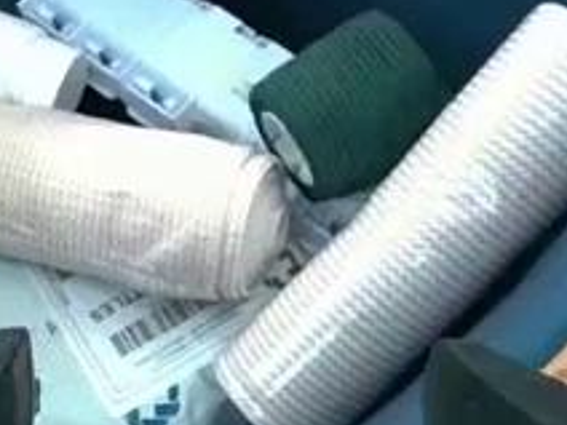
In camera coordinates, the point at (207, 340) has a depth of 32 centimetres.
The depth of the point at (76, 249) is 30 centimetres.
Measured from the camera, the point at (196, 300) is 32 centimetres away.
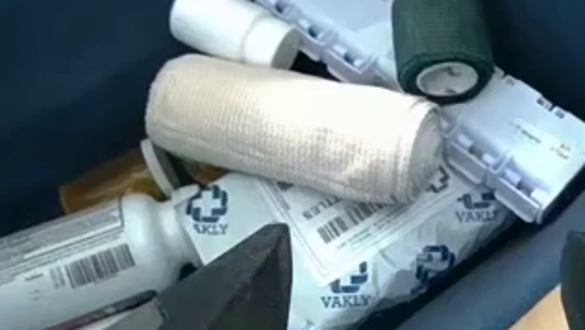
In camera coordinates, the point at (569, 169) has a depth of 29 centimetres.
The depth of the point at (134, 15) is 37 centimetres.
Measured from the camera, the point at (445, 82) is 30 centimetres away.
